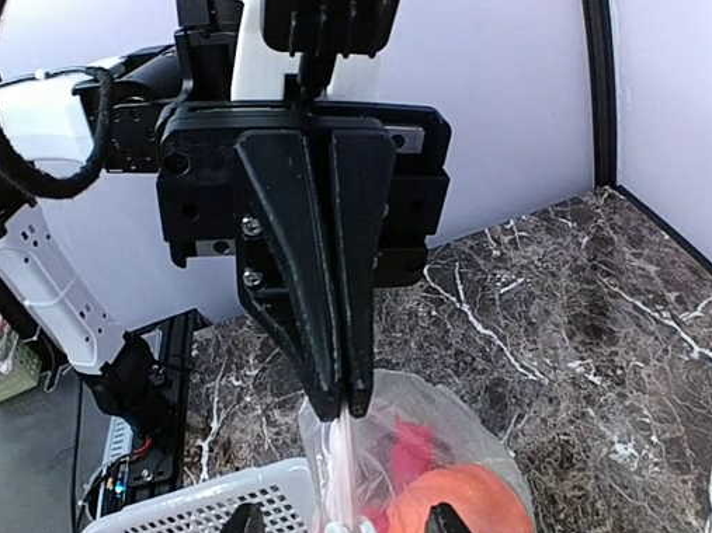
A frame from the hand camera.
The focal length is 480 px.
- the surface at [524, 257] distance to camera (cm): 63
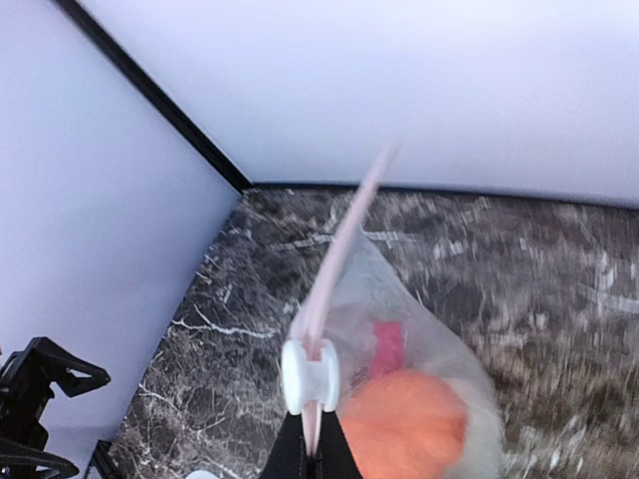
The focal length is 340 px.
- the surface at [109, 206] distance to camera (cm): 60
